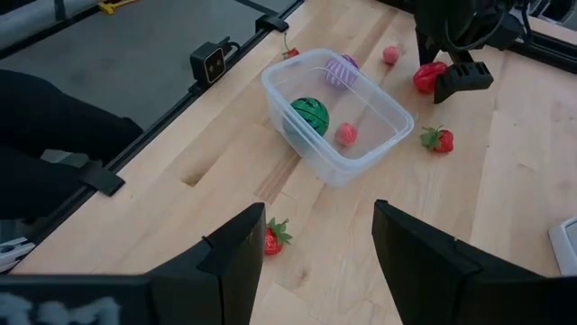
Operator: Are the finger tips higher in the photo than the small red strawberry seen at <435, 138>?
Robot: no
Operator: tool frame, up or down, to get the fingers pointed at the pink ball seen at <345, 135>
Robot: down
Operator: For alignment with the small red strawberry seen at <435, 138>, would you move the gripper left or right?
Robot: right
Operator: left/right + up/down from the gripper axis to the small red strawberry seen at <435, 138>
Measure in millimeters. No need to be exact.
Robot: 197mm right, 56mm down
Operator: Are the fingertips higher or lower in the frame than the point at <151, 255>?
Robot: higher
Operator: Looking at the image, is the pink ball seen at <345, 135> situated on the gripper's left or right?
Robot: right
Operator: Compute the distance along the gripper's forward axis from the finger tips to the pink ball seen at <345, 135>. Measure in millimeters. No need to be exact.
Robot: 288mm
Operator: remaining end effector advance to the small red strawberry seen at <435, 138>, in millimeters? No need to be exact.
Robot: 305mm
